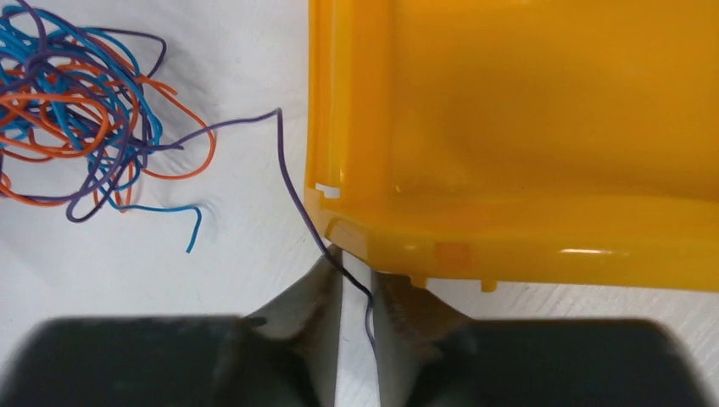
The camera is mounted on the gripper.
Q: Is the surface at 539,139 nearer to the point the photo was taken from than the surface at 615,236? Format: JSON
A: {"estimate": false}
